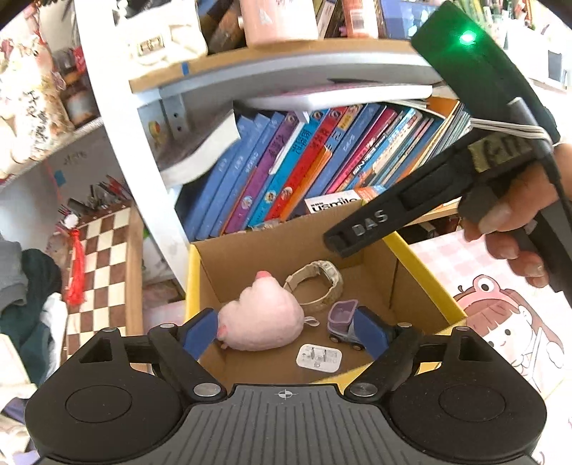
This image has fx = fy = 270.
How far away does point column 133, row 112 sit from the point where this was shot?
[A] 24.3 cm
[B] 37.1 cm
A
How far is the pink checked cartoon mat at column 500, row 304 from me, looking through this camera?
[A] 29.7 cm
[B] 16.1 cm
A
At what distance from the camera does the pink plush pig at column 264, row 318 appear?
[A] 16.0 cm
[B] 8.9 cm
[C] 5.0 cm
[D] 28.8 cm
D
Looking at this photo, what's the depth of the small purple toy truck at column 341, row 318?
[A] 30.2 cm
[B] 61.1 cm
A
